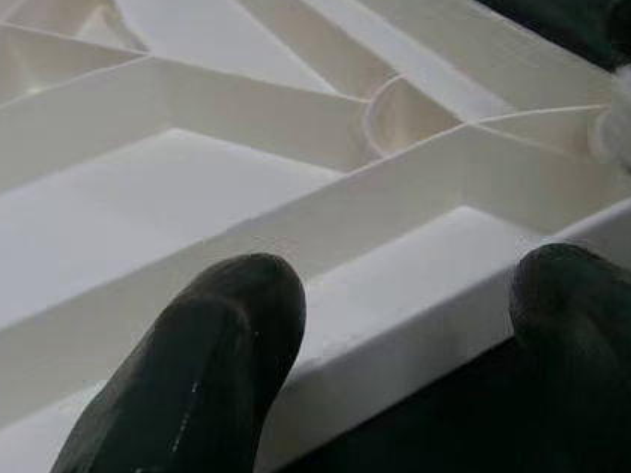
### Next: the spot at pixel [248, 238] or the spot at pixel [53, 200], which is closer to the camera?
the spot at pixel [248, 238]

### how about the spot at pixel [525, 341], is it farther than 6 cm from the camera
yes

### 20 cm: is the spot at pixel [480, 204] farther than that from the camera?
no

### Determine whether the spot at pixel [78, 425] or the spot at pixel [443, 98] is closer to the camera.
the spot at pixel [78, 425]

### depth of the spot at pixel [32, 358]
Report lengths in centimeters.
9.4 cm

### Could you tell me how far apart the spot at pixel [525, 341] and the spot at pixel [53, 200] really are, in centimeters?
11.0 cm

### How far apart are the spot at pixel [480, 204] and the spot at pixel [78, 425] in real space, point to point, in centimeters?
8.8 cm

